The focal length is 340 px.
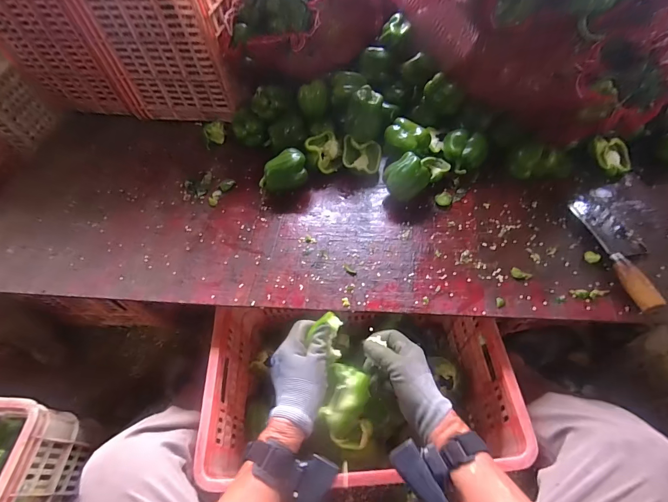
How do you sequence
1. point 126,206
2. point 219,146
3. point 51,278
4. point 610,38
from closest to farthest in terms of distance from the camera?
point 610,38 < point 51,278 < point 126,206 < point 219,146

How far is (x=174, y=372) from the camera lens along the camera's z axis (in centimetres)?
81.9

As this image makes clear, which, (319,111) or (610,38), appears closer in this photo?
(610,38)

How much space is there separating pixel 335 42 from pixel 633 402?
96.8cm

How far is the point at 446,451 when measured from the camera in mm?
374

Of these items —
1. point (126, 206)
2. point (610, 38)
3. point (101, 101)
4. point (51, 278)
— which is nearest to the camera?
point (610, 38)

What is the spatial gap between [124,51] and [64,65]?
232mm

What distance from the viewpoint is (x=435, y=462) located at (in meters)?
0.363

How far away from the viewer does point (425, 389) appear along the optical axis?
412 mm

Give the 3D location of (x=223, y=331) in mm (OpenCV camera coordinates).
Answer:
(-203, 148, 632)

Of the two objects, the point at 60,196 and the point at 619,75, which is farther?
the point at 60,196

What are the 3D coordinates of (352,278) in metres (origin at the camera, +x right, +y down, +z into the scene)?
(0.033, 0.048, 0.606)

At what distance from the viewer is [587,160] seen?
2.279 feet

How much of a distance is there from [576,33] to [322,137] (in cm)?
48.3

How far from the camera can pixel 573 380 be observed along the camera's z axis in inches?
32.17

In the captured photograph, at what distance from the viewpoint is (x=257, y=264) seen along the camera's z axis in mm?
630

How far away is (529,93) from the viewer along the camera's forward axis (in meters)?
0.614

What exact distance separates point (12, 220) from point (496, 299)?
982 millimetres

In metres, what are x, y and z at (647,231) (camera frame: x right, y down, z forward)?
(0.572, -0.036, 0.626)

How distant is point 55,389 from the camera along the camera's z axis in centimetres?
89.0

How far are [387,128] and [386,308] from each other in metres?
0.404

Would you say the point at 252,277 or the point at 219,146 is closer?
the point at 252,277

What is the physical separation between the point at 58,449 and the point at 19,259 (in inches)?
14.53
